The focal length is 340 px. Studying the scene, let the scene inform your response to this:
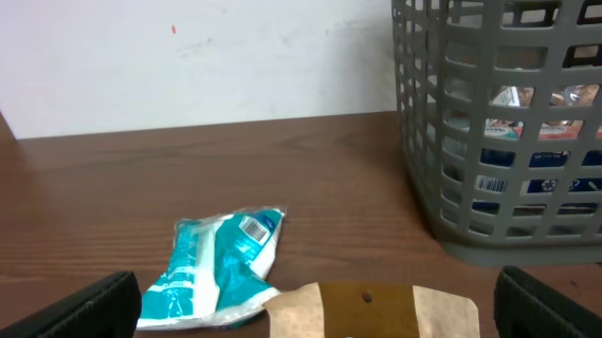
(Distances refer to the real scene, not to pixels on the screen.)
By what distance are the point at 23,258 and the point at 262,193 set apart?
26.4 cm

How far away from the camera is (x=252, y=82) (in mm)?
595

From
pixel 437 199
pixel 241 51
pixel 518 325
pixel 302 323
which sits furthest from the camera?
pixel 241 51

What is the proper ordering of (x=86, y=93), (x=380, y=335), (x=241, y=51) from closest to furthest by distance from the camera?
(x=380, y=335), (x=241, y=51), (x=86, y=93)

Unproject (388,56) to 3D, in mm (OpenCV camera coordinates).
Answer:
(146, -187, 570)

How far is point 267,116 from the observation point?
626 mm

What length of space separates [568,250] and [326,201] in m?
0.231

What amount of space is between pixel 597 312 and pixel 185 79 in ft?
1.970

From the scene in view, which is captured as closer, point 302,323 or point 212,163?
point 302,323

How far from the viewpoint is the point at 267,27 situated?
55.0 cm

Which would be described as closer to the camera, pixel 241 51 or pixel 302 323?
pixel 302 323

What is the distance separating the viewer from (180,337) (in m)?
0.267

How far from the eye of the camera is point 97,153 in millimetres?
565

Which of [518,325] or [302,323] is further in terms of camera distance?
[302,323]

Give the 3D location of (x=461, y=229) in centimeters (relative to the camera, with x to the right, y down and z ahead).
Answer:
(13.3, 5.0, 28.3)

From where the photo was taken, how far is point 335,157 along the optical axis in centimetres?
49.0

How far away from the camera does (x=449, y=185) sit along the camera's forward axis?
270 mm

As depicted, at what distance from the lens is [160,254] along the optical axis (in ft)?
1.146

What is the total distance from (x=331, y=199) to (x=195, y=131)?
0.323 m

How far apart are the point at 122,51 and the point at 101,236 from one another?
33.7 centimetres

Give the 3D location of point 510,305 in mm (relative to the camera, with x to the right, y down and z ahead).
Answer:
(49, 32, 79)

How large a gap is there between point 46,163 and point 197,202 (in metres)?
0.318

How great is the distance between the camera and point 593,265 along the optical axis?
290mm
